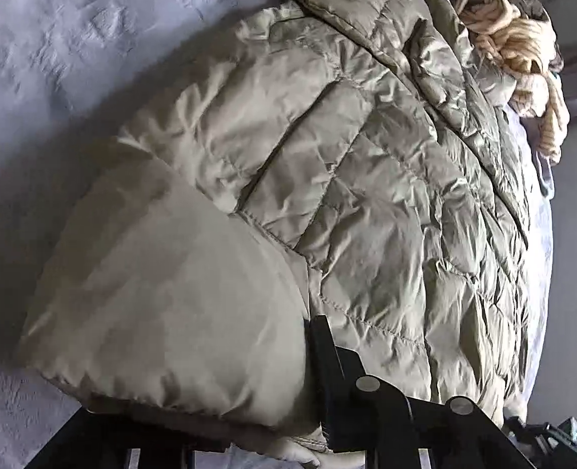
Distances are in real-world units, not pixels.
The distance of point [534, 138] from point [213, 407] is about 95.6 centimeters.
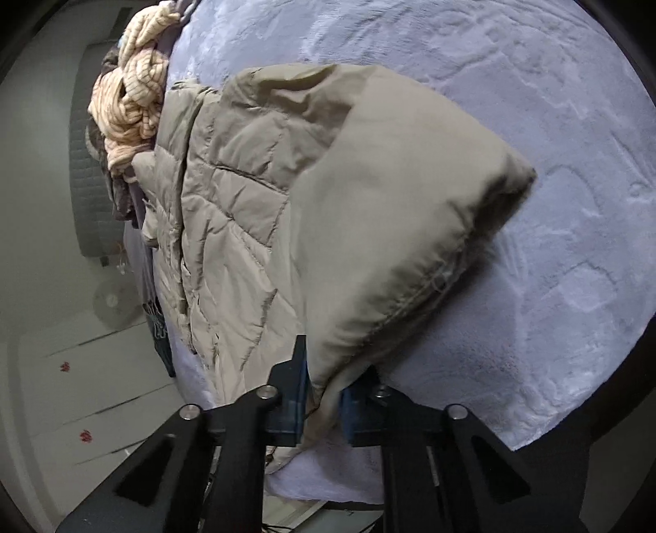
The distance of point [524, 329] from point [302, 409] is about 8.2 centimeters.
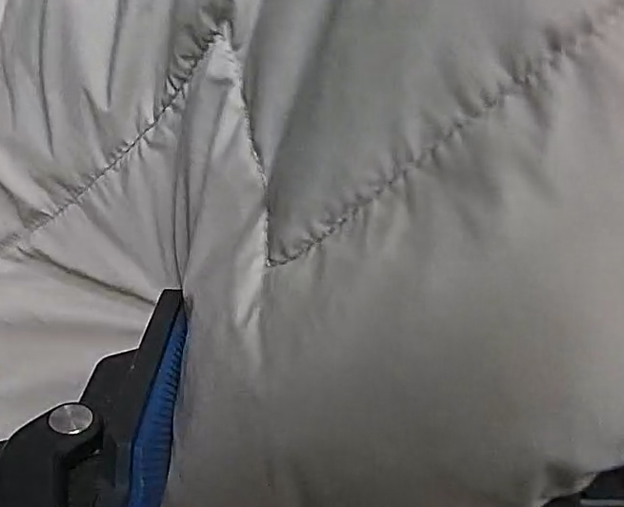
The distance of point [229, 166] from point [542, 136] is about 5.5 centimeters.
